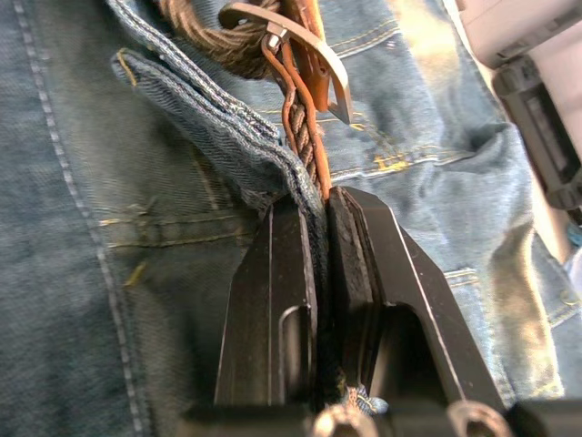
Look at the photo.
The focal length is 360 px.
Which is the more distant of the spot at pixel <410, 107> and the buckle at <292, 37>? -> The spot at pixel <410, 107>.
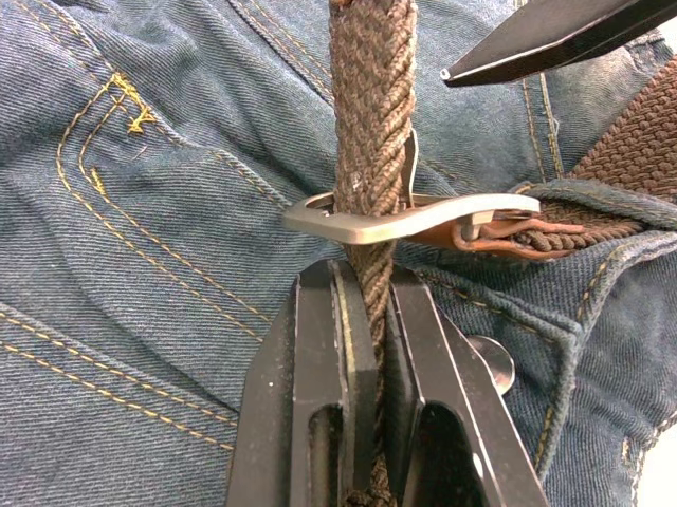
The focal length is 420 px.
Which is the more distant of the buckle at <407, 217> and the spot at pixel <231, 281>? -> The spot at pixel <231, 281>.
